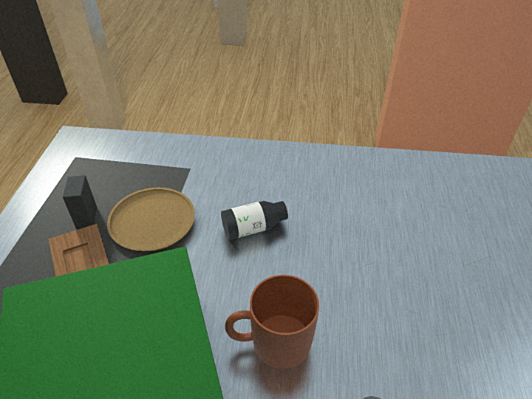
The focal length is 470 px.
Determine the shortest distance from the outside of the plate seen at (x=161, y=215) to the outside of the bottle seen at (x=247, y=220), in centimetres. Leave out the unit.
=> 4
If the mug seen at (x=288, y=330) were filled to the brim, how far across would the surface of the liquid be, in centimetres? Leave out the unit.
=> 8
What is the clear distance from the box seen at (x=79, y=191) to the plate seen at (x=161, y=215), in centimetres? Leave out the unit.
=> 2
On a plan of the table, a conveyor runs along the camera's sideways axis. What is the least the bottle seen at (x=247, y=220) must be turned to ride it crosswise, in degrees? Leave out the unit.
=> 70
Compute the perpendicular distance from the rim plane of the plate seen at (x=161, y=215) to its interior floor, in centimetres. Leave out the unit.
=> 1
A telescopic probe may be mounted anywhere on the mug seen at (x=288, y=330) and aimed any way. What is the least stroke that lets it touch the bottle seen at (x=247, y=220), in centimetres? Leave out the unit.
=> 13
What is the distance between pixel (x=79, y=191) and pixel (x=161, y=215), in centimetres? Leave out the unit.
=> 13
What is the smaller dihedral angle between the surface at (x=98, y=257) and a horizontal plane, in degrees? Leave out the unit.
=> 0
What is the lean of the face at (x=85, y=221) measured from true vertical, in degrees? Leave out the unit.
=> 0
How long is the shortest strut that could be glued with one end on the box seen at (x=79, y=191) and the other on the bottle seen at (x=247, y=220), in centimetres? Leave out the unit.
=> 20
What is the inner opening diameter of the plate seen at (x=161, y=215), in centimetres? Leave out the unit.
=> 13
